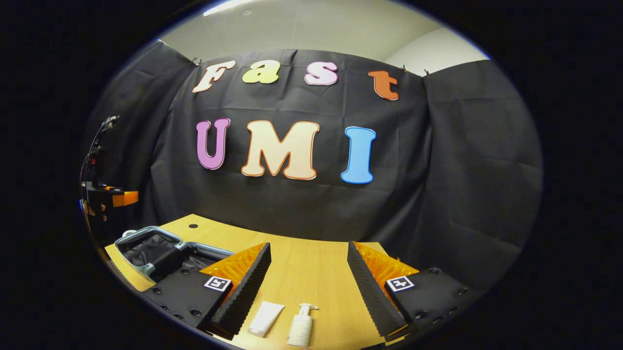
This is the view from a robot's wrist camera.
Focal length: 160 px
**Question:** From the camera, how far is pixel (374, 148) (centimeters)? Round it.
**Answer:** 80 cm

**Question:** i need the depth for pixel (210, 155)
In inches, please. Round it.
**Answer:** 30 in

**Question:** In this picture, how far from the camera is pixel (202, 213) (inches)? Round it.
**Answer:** 31 in

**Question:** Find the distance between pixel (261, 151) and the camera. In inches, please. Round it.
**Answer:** 30 in

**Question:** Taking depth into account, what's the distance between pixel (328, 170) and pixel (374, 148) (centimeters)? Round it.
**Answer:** 29 cm

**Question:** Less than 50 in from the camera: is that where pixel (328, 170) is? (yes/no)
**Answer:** Yes

